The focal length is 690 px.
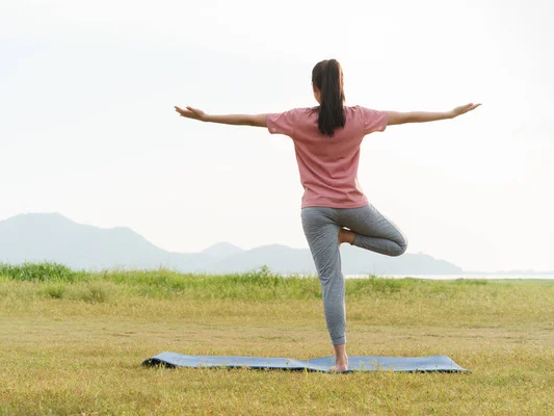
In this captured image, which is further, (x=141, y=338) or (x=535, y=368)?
(x=141, y=338)

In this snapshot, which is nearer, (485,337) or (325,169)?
(325,169)

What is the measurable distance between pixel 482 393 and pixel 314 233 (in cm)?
161

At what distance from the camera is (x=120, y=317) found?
35.0 ft

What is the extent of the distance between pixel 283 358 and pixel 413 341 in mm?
2792

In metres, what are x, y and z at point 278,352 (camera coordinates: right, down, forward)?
(0.01, 1.38, 6.59)

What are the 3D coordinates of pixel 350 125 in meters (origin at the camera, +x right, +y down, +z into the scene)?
(0.54, -0.60, 4.99)

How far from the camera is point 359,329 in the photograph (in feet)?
31.3

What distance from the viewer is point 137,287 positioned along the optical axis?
13.2 meters

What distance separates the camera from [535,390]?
433cm

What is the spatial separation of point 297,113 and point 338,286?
4.32 ft

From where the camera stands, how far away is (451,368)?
5.14 m

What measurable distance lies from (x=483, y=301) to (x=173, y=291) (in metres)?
5.77

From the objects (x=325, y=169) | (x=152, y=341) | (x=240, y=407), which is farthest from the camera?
(x=152, y=341)

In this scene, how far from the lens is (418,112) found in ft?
16.8

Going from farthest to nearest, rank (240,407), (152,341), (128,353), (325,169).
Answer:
(152,341) > (128,353) > (325,169) > (240,407)

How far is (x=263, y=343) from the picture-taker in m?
7.70

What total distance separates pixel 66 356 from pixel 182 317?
184 inches

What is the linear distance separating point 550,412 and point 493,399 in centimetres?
42

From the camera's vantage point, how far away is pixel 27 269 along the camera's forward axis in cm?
1502

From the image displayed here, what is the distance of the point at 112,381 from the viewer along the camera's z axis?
466 cm

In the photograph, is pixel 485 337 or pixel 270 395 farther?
pixel 485 337

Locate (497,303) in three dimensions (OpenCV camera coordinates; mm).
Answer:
(3884, 1676, 12071)
